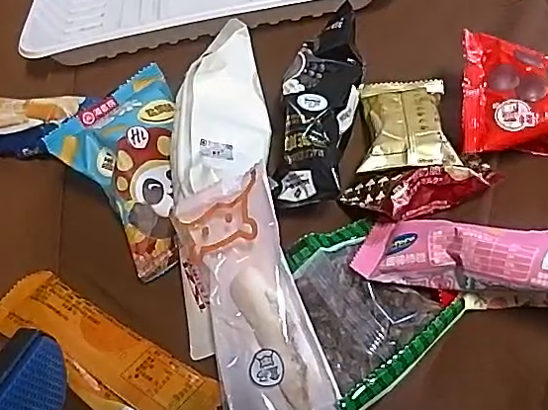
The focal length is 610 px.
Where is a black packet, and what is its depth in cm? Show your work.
Position in the image: (318, 115)
Endpoints: (279, 99), (354, 114)
Apparent size = sqrt((354 - 279)**2 + (114 - 99)**2) = 76 px
True size ~ 4.1 cm
Depth = focal length * true size / apparent size = 610 * 4.1 / 76 = 32.9 cm
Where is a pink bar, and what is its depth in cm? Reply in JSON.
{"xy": [501, 268], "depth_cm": 23.3}
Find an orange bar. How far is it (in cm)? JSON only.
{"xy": [105, 371], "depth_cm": 24.7}
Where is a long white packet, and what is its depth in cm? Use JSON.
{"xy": [233, 223], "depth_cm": 25.6}
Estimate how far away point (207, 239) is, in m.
0.258
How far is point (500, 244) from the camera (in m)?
0.238
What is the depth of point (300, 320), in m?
0.238
